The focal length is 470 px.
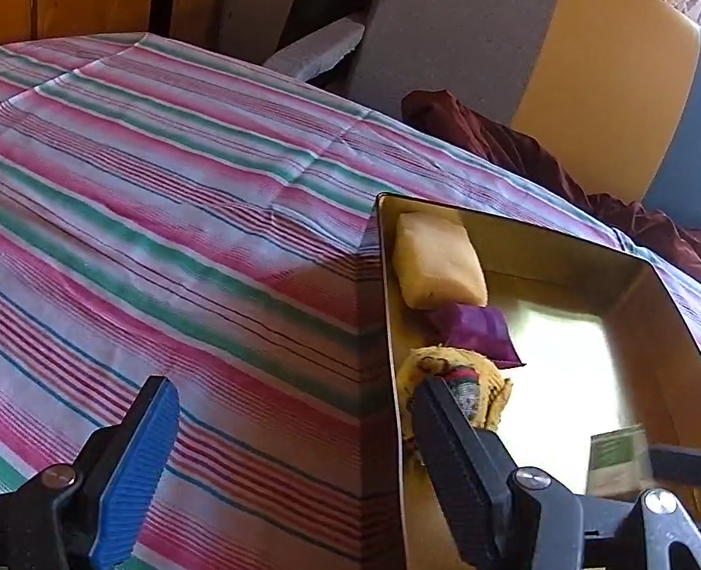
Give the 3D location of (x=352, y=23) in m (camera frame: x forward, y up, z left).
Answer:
(0.910, 0.569, -0.017)

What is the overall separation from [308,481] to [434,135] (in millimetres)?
469

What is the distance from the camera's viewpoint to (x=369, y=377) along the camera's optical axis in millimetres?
242

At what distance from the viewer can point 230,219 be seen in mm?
332

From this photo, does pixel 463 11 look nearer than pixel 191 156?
No

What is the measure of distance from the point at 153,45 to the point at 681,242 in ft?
2.530

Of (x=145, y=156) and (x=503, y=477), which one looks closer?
(x=503, y=477)

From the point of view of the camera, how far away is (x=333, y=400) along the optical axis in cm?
25.3

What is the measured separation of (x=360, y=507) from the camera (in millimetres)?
213

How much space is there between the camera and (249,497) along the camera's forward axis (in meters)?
0.200

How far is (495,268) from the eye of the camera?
1.200 ft

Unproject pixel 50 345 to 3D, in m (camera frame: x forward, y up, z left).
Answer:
(0.216, -0.036, 0.162)

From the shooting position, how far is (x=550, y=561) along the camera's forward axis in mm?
57

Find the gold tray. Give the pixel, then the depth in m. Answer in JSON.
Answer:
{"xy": [671, 318], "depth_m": 0.326}

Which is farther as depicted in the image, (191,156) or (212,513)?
(191,156)

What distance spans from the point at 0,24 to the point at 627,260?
2.970 ft

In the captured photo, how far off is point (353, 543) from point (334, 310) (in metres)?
0.148

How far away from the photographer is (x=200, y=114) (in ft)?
1.408
